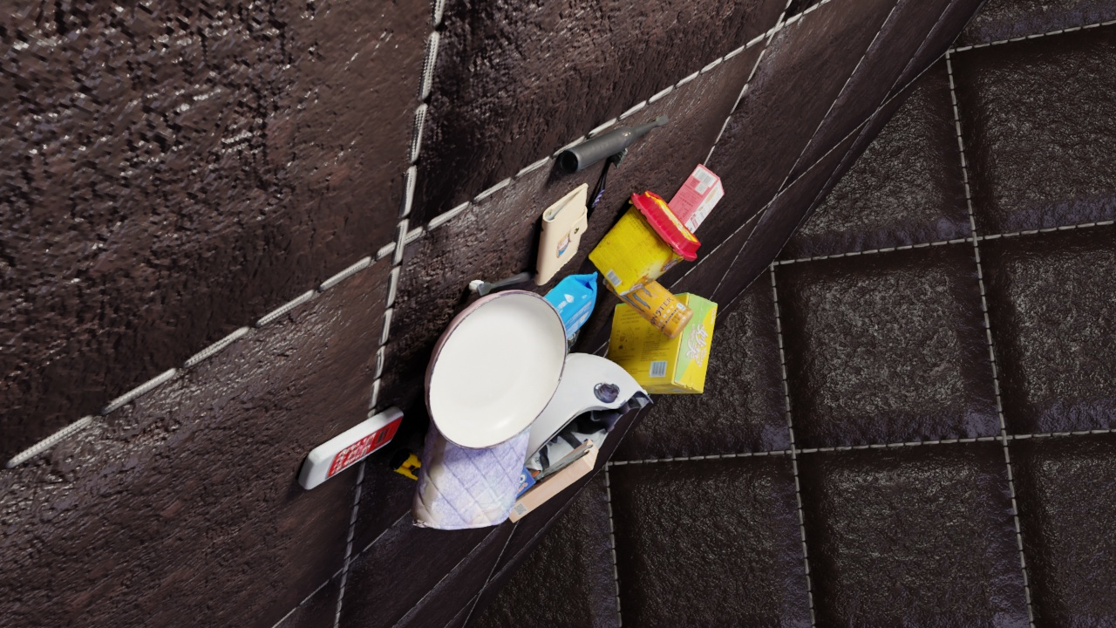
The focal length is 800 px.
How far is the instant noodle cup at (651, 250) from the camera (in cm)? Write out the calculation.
Edge pixels: (604, 279), (675, 216)
Real size ~ 13.5 cm
Size in pixels = sqrt((675 - 604)**2 + (279 - 216)**2) = 95 px
Depth = focal length * real size / size in pixels = 800 * 13.5 / 95 = 113.7 cm
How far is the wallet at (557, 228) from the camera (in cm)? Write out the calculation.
Edge pixels: (586, 184), (538, 286)
Real size ~ 13.4 cm
Size in pixels = sqrt((586 - 538)**2 + (286 - 184)**2) = 113 px
Depth = focal length * real size / size in pixels = 800 * 13.4 / 113 = 94.9 cm
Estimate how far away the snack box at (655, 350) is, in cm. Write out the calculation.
Edge pixels: (609, 342), (711, 342)
Real size ~ 17.7 cm
Size in pixels = 711 - 609 = 102 px
Depth = focal length * real size / size in pixels = 800 * 17.7 / 102 = 138.8 cm
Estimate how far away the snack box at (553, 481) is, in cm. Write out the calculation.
Edge pixels: (511, 522), (597, 447)
Real size ~ 17.7 cm
Size in pixels = sqrt((597 - 511)**2 + (522 - 447)**2) = 114 px
Depth = focal length * real size / size in pixels = 800 * 17.7 / 114 = 124.2 cm
